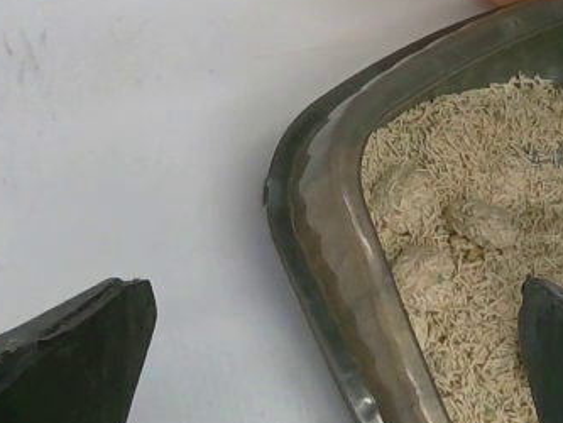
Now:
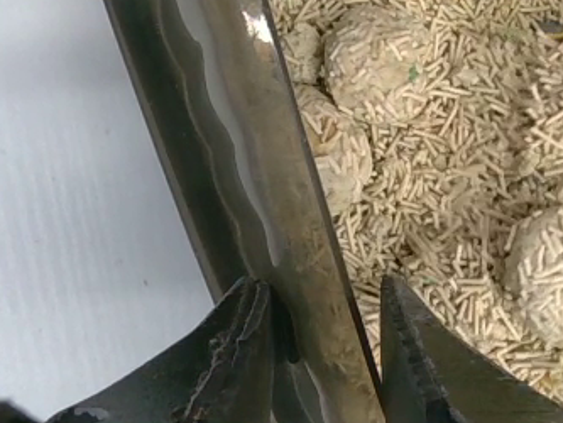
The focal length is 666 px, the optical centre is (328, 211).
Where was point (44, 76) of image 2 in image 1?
[212, 300]
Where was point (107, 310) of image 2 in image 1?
out of view
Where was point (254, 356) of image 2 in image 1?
on the gripper
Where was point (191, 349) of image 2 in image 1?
on the gripper
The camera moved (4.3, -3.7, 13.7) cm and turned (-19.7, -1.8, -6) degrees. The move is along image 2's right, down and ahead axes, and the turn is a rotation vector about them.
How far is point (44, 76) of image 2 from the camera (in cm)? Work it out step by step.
Match in image 1: (212, 300)
Lens distortion: small
Without the rotation = (212, 300) rotated by (19.7, 1.8, 6) degrees = (235, 57)
Parallax in x = 235 - 44 = 191 px
Pixels from centre = 235 - 328 = -93 px
Depth = (focal length * move right - pixels from centre * move ahead) / parallax = (666 * 4.3 - (-93) * 13.7) / 191 = (2863.8 - (-1274.1)) / 191 = 4137.9 / 191 = 21.7 cm
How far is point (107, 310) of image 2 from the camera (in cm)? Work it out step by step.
Match in image 1: out of view, so can't triangulate
Depth: about 22.0 cm
